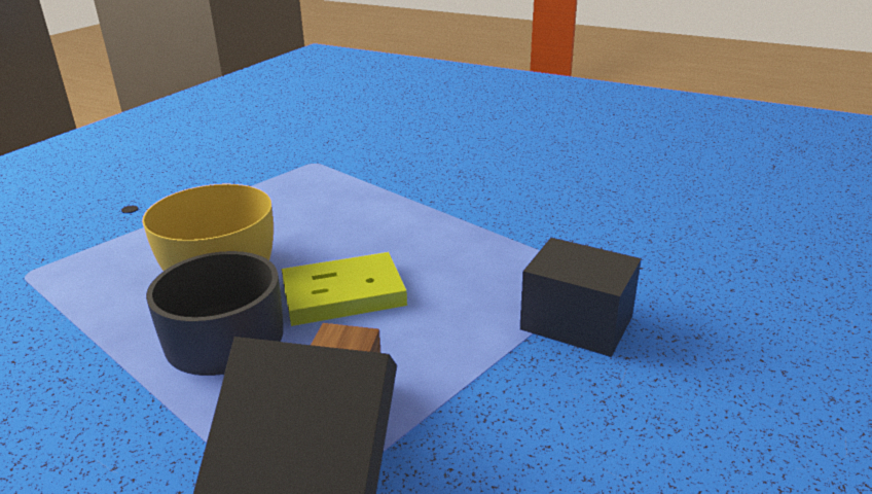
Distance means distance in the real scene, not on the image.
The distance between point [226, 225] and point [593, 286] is 38 cm.
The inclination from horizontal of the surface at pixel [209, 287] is 87 deg.
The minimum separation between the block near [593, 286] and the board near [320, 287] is 10 cm.
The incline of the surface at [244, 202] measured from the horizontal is 86 deg.
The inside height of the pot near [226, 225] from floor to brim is 6 cm.
